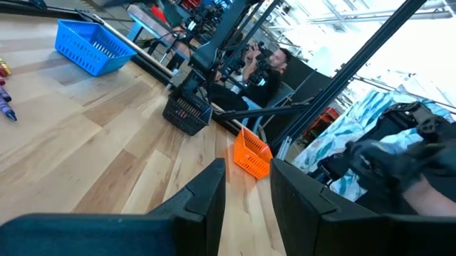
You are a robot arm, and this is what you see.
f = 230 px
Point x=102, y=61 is 4.3 cm above the tabletop.
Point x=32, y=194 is 0.0 cm above the tabletop.
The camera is 23.2 cm above the tabletop.
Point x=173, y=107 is 3.7 cm above the tabletop.
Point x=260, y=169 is 2.9 cm above the tabletop.
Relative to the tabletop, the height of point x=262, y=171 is 2.8 cm.
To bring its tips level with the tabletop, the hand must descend 19.3 cm.
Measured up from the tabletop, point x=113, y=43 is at 4.1 cm.
